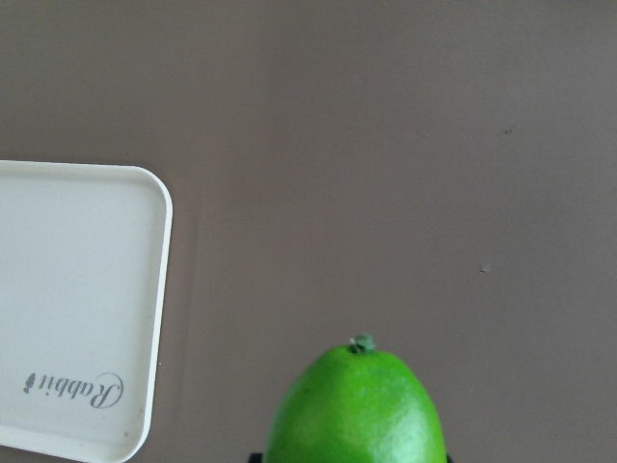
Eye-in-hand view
Point (155, 379) is how far from the camera? Roughly is fine.
approx. 333 millimeters

In terms of distance from the camera, does point (447, 401) exceed point (100, 152)?
no

What distance is point (507, 189) from the camera at? Roughly is fine.
approx. 295 millimeters

What distance is point (171, 416) from the camera at? Roughly is fine.
approx. 328 millimeters

ok so point (581, 329) and point (219, 141), which one is further away from the camera in this shot
point (219, 141)

Length of the straight line joining point (447, 401) and point (100, 152)? Roughly is fine.
approx. 318 millimeters

